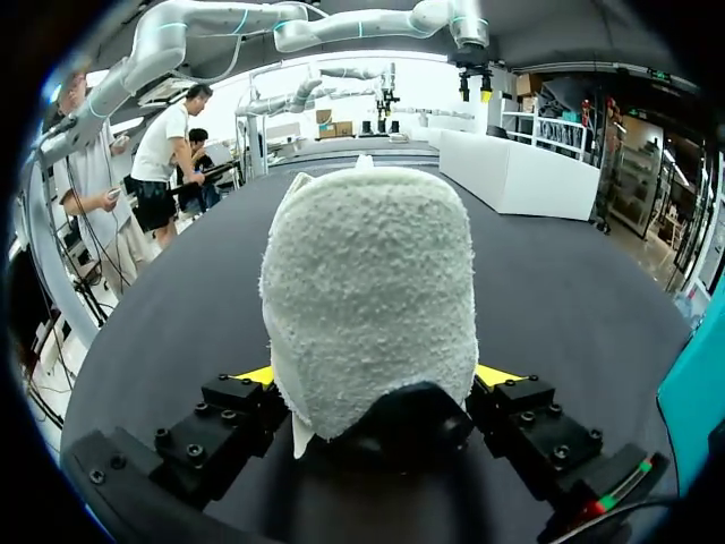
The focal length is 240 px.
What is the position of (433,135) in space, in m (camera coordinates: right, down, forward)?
(0.370, -0.996, 1.405)

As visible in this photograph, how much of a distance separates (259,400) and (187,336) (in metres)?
0.180

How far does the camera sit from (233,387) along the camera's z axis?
0.069m

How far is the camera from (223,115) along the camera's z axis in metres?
2.945

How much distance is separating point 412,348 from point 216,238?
42.4 centimetres

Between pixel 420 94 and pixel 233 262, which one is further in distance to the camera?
pixel 420 94

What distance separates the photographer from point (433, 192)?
5.7 centimetres

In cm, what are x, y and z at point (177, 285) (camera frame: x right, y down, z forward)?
(-28.1, 0.8, 24.2)

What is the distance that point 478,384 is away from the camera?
8.5 cm

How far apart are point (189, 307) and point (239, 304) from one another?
0.074m

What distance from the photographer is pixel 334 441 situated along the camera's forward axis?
64mm

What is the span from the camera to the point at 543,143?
2815 mm

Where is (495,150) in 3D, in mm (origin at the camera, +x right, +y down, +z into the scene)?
(216, -241, 360)

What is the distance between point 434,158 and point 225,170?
1763mm

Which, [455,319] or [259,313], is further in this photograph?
[259,313]

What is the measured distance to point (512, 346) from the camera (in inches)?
6.66

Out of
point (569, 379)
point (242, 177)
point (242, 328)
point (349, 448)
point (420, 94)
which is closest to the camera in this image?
point (349, 448)

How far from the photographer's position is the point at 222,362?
0.517 feet

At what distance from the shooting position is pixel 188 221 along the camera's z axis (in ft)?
6.973

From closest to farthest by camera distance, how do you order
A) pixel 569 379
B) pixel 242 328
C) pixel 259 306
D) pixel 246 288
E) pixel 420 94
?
pixel 569 379 → pixel 242 328 → pixel 259 306 → pixel 246 288 → pixel 420 94

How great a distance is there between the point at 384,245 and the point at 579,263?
37.1 centimetres

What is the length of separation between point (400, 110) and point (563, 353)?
4.097 m

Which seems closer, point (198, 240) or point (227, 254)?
point (227, 254)
